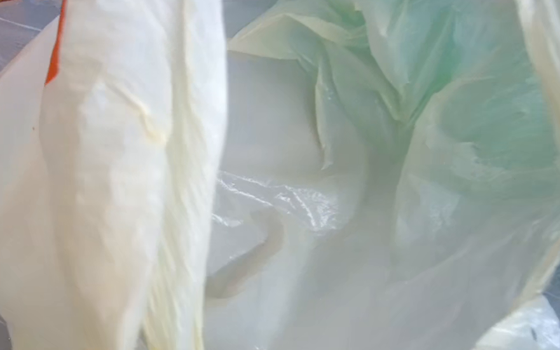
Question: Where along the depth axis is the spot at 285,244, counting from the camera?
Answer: 29.2cm

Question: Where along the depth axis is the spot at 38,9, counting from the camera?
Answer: 39.1cm

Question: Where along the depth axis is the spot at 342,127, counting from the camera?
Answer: 33.3cm

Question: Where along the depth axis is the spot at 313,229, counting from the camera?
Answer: 30.3cm

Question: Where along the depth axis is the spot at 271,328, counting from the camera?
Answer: 26.4cm

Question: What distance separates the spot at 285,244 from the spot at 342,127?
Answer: 9.3cm

